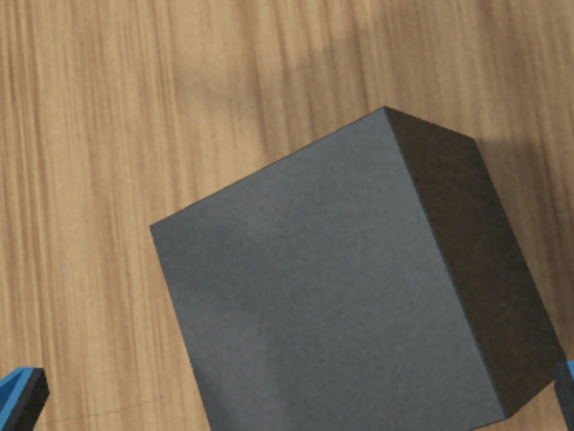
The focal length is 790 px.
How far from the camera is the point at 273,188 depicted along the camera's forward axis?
0.169 meters

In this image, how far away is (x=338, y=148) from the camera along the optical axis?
6.35 inches

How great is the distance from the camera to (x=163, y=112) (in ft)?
0.867

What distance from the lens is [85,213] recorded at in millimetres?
280

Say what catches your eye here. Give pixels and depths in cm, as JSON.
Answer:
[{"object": "block", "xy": [355, 303], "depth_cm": 15.9}]

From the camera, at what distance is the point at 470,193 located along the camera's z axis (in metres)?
0.184

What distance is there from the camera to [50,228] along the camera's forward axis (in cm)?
28.8

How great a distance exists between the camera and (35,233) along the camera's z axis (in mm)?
292

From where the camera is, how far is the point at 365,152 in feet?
0.519
